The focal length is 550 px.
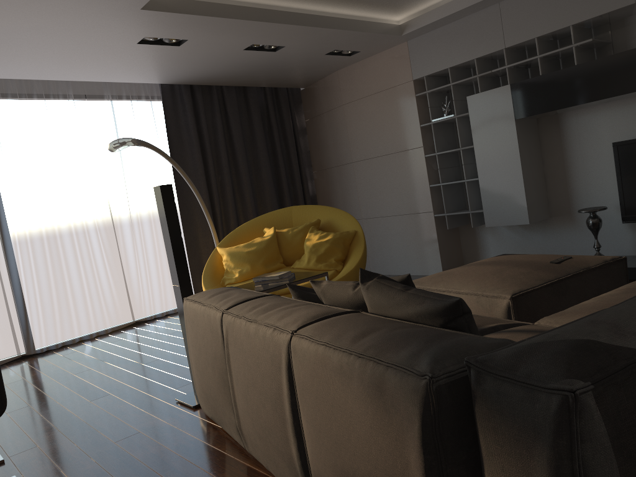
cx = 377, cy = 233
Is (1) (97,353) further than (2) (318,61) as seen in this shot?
No

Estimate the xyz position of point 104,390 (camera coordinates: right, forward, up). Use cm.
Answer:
(-186, 371, -107)

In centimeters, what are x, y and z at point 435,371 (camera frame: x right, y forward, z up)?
(12, 115, -29)

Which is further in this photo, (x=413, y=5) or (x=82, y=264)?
(x=82, y=264)

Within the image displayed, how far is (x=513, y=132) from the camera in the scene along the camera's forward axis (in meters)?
4.98

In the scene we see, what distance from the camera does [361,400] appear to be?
1351 millimetres

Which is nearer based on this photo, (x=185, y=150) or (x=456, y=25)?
(x=456, y=25)

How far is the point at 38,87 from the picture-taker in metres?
5.36

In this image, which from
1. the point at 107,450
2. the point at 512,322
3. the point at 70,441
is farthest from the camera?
the point at 70,441

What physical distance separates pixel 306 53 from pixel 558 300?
3720 millimetres

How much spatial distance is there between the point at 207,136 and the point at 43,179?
173 centimetres

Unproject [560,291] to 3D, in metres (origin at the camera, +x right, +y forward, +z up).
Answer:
(1.03, 3.08, -0.33)

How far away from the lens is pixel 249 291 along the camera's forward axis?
2.64 meters

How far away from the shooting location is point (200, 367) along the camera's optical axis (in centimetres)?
261

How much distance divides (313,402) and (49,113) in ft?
17.2

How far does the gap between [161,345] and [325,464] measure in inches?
144

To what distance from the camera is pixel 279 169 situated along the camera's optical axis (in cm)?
707

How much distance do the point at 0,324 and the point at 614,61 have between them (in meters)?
5.77

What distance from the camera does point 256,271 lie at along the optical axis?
483 cm

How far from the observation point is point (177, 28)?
4.19 metres

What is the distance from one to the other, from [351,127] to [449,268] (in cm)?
205

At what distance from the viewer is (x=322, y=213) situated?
5.34 meters

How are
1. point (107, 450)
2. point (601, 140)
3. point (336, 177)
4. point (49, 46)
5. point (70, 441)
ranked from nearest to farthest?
point (107, 450), point (70, 441), point (49, 46), point (601, 140), point (336, 177)
